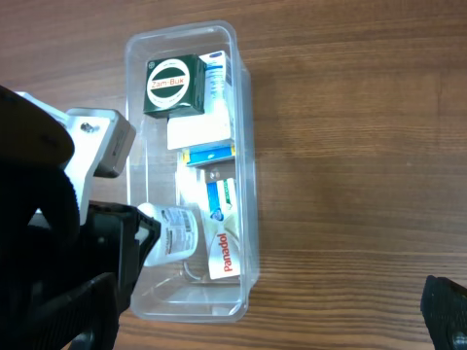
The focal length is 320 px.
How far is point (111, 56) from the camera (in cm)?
47.7
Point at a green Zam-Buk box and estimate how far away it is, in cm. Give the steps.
Pixel: (175, 77)
Endpoints: (173, 115), (176, 57)
Apparent size = √((176 - 173)² + (115 - 57)²) = 58 px
Real size ≈ 6.4 cm
Distance = focal length · real size / apparent size = 320 · 6.4 / 58 = 35.3 cm
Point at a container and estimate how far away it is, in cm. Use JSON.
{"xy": [179, 296], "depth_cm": 38.0}
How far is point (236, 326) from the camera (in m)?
0.414
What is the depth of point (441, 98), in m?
0.388
